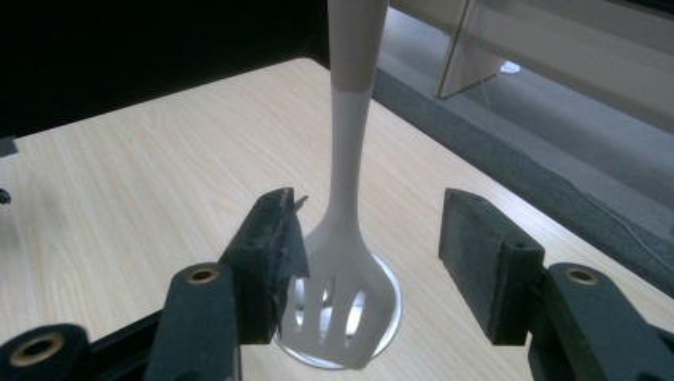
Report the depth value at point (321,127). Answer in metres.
~0.584 metres
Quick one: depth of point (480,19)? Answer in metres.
~1.591 metres
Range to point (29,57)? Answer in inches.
~22.9 inches
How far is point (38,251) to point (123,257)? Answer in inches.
~3.7 inches
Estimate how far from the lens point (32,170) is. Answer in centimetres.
~47.0 centimetres
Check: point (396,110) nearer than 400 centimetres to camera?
yes
